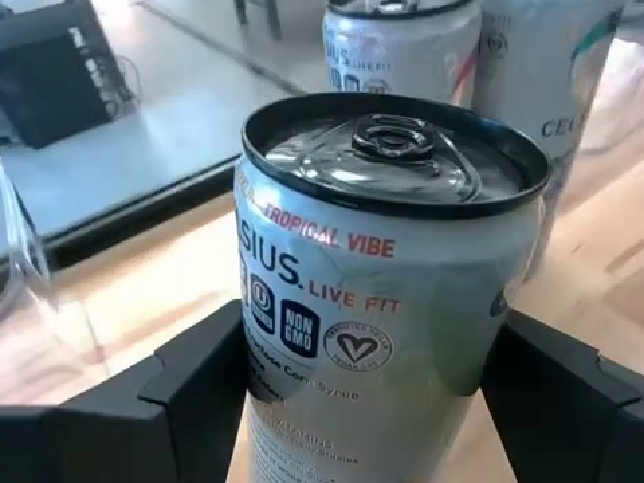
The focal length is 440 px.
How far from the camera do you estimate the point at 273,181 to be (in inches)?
2.54

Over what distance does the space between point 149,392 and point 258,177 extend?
0.035m

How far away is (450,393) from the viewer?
7.9 centimetres

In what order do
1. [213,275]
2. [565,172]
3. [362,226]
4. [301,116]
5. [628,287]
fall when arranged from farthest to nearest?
1. [213,275]
2. [628,287]
3. [565,172]
4. [301,116]
5. [362,226]

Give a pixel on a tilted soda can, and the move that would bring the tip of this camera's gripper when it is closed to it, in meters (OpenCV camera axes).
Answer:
(387, 269), offset (-0.003, -0.016, -0.049)

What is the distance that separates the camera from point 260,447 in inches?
3.88

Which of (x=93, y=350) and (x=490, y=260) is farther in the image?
(x=93, y=350)

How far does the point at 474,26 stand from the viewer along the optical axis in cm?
14.6

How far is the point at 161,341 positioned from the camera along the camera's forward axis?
25.1 cm

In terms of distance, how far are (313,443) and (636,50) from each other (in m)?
0.544

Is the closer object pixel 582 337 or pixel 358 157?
pixel 358 157

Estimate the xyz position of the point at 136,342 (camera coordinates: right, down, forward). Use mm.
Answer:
(-108, 59, 253)

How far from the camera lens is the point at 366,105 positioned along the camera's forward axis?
9.5cm

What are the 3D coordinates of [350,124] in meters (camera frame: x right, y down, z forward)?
(0.006, -0.024, 0.089)

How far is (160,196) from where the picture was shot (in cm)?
33.6

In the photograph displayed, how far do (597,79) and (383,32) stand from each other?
0.096 metres

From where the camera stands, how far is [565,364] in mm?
70

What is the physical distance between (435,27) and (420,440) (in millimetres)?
122
